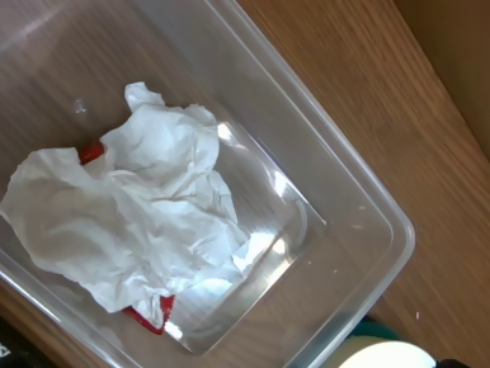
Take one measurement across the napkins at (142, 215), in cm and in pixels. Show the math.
Real size ≈ 12.1 cm
Edge pixels: (58, 274), (213, 166)
Size in the image = √((213 - 58)² + (274 - 166)²) = 189 px
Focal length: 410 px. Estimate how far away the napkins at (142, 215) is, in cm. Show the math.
Depth = focal length × real size / size in the image = 410 × 12.1 / 189 = 26.2 cm
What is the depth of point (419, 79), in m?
0.368
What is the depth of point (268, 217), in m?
0.345
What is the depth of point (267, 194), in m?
0.343
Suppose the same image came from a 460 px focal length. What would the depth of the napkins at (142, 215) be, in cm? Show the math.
Depth = focal length × real size / size in the image = 460 × 12.1 / 189 = 29.4 cm
